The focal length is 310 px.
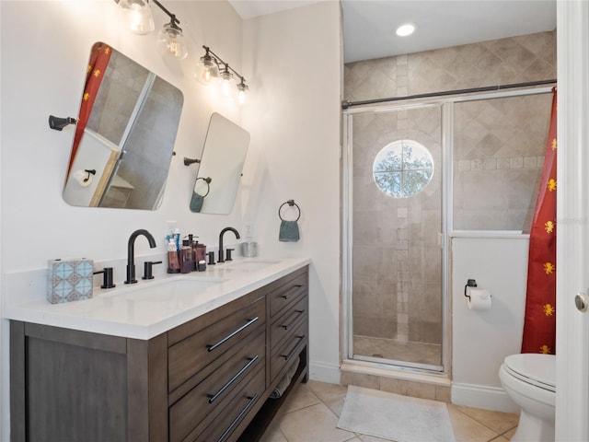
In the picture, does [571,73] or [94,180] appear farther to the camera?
[94,180]

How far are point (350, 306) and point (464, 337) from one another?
0.77 meters

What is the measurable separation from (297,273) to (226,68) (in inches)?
57.3

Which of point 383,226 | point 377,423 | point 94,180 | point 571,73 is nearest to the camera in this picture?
point 571,73

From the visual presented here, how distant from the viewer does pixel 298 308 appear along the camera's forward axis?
2.08 meters

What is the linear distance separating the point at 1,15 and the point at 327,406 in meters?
2.36

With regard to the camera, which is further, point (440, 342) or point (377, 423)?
point (440, 342)

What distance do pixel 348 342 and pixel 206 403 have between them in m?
1.48

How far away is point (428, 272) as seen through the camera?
244 centimetres

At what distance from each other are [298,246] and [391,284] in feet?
3.02

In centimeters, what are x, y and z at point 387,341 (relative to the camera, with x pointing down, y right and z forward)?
(99, 77, 260)

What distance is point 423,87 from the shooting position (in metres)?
2.93

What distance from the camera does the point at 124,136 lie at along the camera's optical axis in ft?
4.74

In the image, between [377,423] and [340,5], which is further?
[340,5]

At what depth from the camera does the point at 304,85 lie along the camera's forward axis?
2.38 m

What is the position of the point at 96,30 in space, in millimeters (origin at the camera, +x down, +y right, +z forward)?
(-804, -839, 1330)

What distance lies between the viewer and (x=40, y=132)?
44.6 inches

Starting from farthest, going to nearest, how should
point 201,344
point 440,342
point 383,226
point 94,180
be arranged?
point 383,226 > point 440,342 > point 94,180 > point 201,344

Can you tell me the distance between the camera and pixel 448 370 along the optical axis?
209cm

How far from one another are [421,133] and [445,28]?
100 centimetres

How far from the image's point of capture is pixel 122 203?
57.9 inches

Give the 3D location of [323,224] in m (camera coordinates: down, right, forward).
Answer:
(0.02, 0.21, 2.32)

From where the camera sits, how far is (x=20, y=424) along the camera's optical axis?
1008 mm
